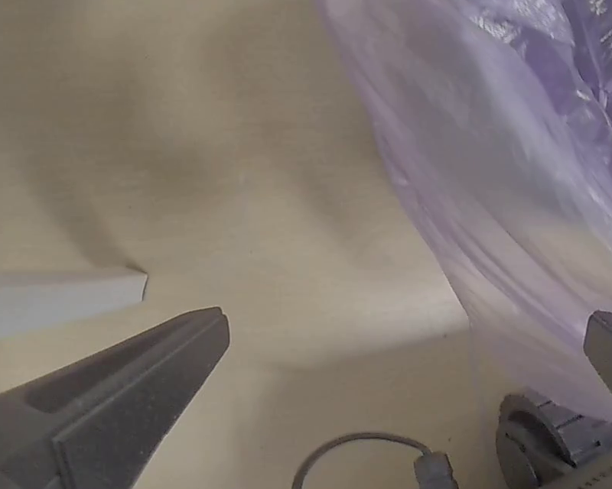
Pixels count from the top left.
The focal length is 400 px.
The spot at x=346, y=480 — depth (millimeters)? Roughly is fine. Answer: 362 millimetres
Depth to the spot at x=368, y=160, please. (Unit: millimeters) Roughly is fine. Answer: 366 millimetres
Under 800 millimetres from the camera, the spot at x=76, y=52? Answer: yes
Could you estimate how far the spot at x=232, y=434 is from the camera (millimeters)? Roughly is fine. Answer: 364 millimetres
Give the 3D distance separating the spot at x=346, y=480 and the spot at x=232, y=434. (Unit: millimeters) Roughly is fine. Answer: 109 millimetres
